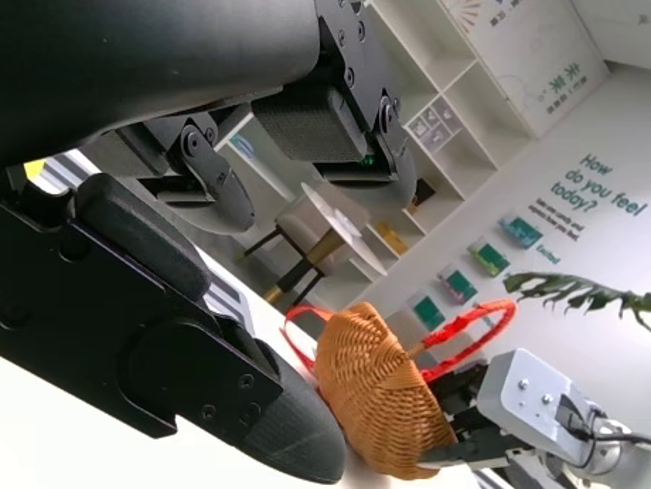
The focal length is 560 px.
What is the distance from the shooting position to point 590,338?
3034 mm

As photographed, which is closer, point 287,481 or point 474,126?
point 287,481

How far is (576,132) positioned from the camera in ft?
12.885

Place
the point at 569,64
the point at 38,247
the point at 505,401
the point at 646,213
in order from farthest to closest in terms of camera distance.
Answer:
1. the point at 569,64
2. the point at 646,213
3. the point at 505,401
4. the point at 38,247

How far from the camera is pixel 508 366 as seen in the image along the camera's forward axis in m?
0.408

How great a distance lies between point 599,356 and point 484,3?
2362 millimetres

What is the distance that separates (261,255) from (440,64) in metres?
1.924

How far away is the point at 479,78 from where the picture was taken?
158.38 inches

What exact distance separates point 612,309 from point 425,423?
2.898 metres

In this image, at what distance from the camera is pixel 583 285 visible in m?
2.083

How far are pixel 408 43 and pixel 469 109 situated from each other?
68.6 centimetres

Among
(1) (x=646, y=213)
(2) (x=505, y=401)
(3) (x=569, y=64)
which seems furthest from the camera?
(3) (x=569, y=64)

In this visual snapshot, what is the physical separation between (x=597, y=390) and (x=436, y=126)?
2168 millimetres

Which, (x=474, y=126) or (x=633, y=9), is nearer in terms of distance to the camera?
(x=633, y=9)

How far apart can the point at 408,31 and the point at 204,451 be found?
13.217 ft

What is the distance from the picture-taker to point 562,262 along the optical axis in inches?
134.87

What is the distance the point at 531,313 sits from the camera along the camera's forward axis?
3365mm

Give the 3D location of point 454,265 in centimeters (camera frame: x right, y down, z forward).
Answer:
(91.8, 14.8, 402.3)

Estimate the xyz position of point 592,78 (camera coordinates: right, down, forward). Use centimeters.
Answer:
(194.8, -121.2, 406.3)

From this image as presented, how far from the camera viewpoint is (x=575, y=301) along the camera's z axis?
6.807 feet

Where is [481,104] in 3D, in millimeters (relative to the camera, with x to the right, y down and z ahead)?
(1184, -1065, 4229)

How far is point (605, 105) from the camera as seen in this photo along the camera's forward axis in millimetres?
3882

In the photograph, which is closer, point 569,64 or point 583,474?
point 583,474
